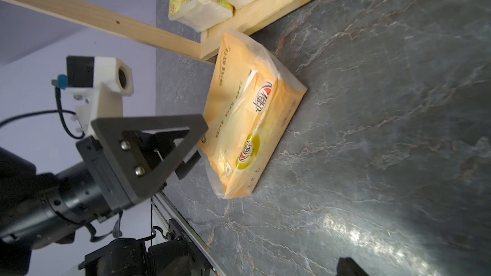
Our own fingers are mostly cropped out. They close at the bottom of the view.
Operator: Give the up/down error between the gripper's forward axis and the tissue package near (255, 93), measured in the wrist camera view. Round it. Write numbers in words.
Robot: Up six centimetres
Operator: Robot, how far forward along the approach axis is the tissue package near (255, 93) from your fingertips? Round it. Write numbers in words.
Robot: Ten centimetres
